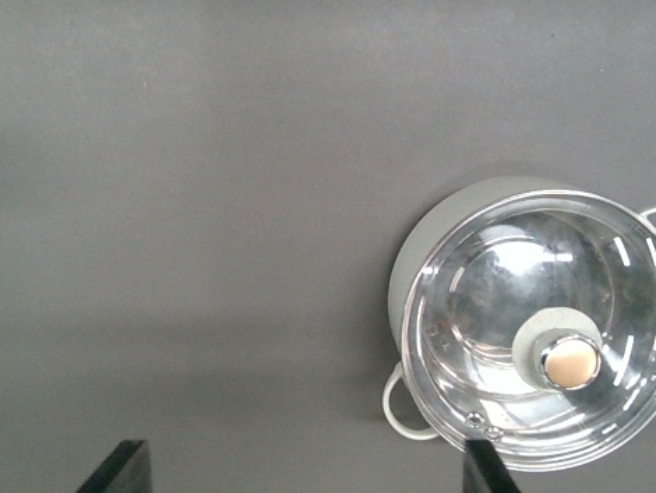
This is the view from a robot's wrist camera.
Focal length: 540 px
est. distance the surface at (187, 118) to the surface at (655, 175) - 0.478 m
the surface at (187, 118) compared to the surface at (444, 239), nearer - the surface at (444, 239)
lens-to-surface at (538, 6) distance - 0.523 m
